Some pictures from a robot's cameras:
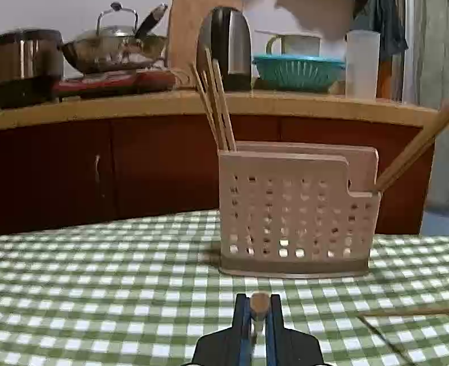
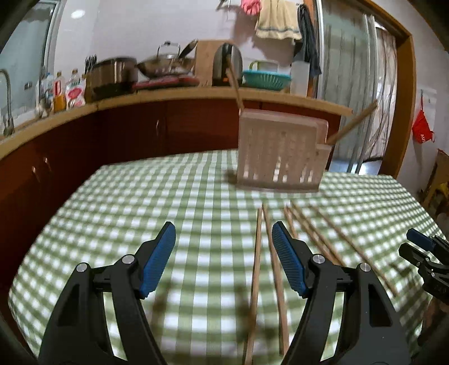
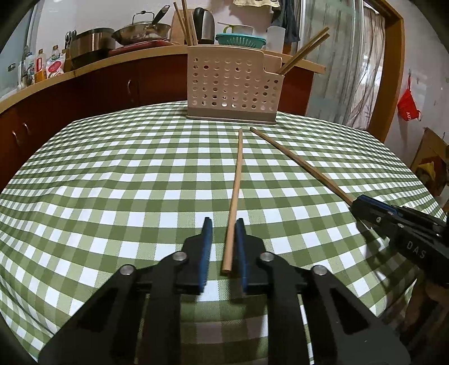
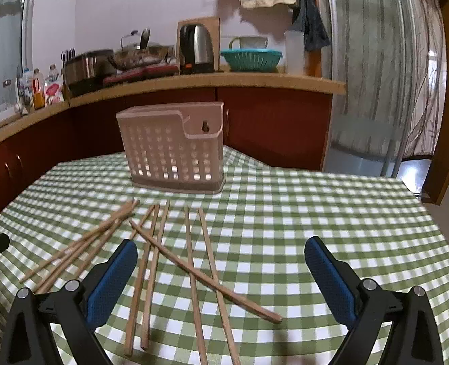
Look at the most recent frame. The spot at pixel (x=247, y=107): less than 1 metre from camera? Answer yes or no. yes
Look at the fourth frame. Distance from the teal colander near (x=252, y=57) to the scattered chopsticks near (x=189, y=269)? About 0.856 metres apart.
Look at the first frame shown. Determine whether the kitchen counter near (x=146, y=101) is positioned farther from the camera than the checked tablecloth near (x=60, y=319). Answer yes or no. yes
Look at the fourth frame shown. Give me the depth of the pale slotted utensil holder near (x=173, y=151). The camera is 0.324 metres from the pale slotted utensil holder near (x=173, y=151).
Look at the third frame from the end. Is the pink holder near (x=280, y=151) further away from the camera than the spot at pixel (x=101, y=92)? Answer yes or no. no
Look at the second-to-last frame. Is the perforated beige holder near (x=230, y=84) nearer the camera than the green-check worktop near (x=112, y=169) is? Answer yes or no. no
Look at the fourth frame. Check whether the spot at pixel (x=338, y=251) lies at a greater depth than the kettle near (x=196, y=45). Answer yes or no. no
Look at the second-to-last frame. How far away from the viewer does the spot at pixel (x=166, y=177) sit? About 0.175 metres.
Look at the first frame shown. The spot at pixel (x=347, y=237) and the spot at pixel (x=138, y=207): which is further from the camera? The spot at pixel (x=138, y=207).
